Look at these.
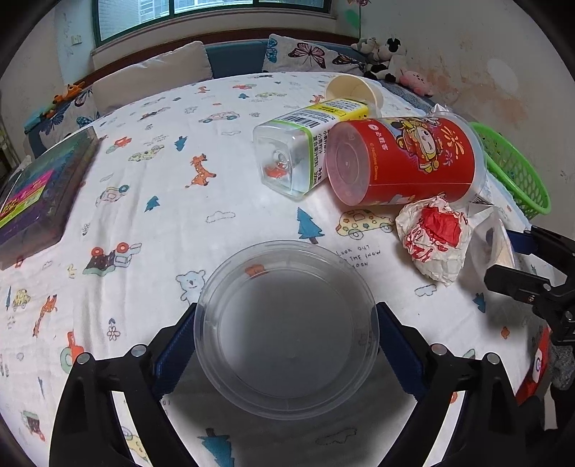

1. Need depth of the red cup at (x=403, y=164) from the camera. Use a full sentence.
The depth of the red cup at (x=403, y=164) is 10.7 centimeters.
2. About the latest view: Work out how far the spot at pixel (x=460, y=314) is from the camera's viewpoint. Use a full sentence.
The distance between the lens and the spot at pixel (x=460, y=314) is 12.1 centimeters.
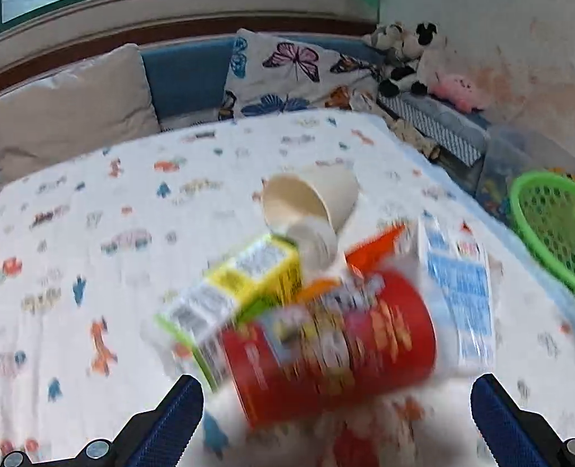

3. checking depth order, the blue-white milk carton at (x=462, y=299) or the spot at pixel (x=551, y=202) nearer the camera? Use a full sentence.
Between the blue-white milk carton at (x=462, y=299) and the spot at pixel (x=551, y=202), the one closer to the camera is the blue-white milk carton at (x=462, y=299).
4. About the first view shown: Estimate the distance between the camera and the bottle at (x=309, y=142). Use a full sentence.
By my estimate, the bottle at (x=309, y=142) is 13.1 centimeters from the camera.
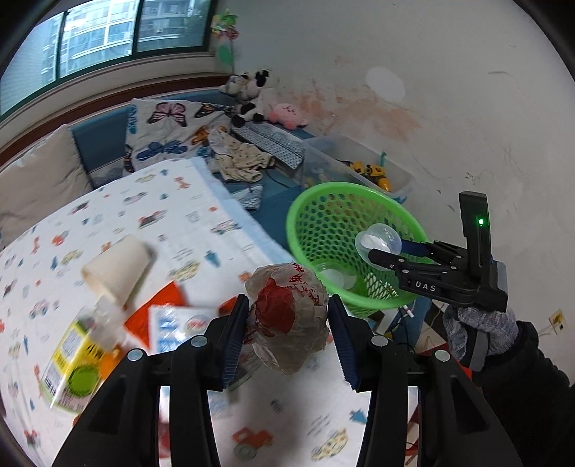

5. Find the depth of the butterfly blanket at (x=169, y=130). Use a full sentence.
Seen from the camera, the butterfly blanket at (x=169, y=130) lies at a depth of 86.6 centimeters.
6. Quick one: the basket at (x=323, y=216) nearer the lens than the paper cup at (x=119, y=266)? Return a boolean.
False
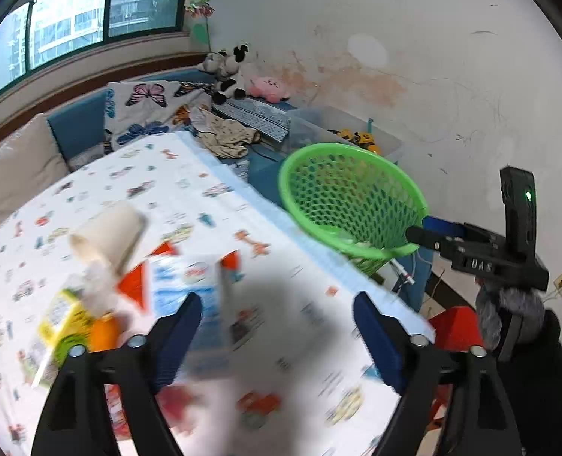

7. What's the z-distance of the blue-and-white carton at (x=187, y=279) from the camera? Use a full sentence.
In camera coordinates, the blue-and-white carton at (x=187, y=279) has a depth of 17.2 centimeters.
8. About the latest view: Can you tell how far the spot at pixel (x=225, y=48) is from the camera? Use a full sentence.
The camera sees the spot at pixel (x=225, y=48) at a depth of 116.4 centimeters.
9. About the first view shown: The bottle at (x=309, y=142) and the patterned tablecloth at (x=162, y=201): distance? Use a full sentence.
Between the bottle at (x=309, y=142) and the patterned tablecloth at (x=162, y=201), the distance is 12.9 centimeters.
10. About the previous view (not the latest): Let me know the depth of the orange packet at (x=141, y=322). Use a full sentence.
The orange packet at (x=141, y=322) sits 18.8 centimeters from the camera.
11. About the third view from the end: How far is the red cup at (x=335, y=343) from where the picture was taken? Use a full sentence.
From where the picture was taken, the red cup at (x=335, y=343) is about 15.3 centimeters away.
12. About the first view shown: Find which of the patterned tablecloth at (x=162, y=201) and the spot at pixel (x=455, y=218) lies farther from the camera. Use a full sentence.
Of the patterned tablecloth at (x=162, y=201) and the spot at pixel (x=455, y=218), the one sitting further away is the patterned tablecloth at (x=162, y=201).
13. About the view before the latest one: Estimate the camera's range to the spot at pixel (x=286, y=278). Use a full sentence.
The spot at pixel (x=286, y=278) lies at roughly 11.4 centimeters from the camera.
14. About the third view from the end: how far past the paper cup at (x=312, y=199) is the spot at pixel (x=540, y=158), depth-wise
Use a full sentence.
The camera's distance to the spot at pixel (x=540, y=158) is greater than its distance to the paper cup at (x=312, y=199) by 63.4 centimeters.
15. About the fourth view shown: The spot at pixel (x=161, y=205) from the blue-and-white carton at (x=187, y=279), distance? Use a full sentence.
Taking depth into account, the spot at pixel (x=161, y=205) and the blue-and-white carton at (x=187, y=279) are 19.3 centimeters apart.
